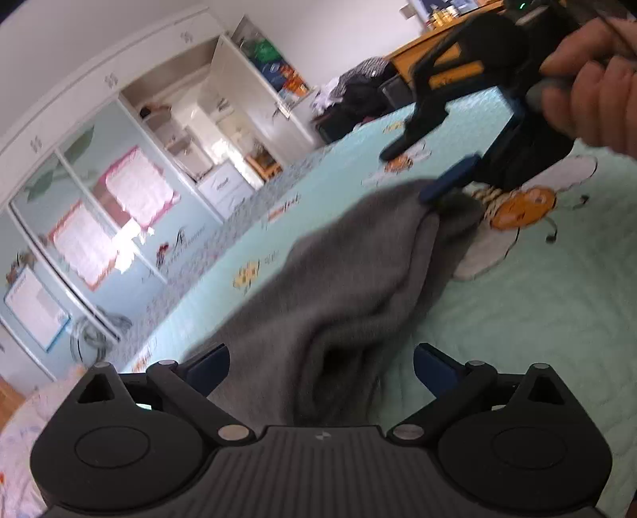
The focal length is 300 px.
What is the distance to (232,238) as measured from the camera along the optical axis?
3.461ft

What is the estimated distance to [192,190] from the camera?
7.433ft

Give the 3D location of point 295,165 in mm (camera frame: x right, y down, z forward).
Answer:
(-146, -546, 1454)

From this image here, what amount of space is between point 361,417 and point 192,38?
3265 mm

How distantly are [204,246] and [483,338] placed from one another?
4.952ft

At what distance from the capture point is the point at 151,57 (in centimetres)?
184.2

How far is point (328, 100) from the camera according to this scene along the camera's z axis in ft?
6.23

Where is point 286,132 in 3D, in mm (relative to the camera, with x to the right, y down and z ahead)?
(-375, -1429, 2780)

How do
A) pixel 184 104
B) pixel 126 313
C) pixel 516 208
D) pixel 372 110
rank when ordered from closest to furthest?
1. pixel 516 208
2. pixel 372 110
3. pixel 126 313
4. pixel 184 104

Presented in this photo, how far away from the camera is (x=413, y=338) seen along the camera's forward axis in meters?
0.20

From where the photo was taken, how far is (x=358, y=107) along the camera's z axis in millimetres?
1773

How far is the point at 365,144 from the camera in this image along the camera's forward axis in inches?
31.38

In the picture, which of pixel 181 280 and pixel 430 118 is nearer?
pixel 430 118

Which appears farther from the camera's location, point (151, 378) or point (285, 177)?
point (285, 177)

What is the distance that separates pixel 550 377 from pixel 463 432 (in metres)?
0.04

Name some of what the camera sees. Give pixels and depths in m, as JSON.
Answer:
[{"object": "mint quilted bedspread", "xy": [537, 311], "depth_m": 0.148}]

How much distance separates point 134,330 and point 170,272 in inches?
47.15

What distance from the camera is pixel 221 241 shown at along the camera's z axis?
1157 millimetres
